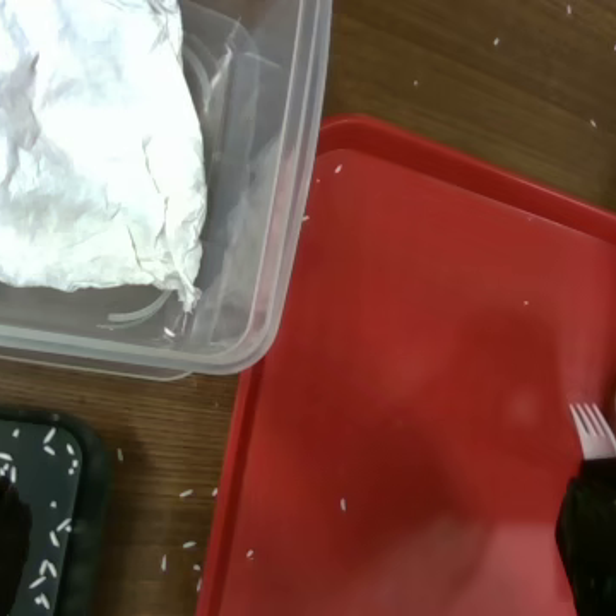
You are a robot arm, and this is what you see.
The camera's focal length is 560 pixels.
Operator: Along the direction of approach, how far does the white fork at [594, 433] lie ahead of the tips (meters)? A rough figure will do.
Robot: 0.21
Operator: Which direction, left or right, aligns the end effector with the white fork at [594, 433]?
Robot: right
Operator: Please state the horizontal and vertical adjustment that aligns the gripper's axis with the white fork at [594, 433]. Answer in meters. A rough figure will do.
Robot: right 0.19 / down 0.15
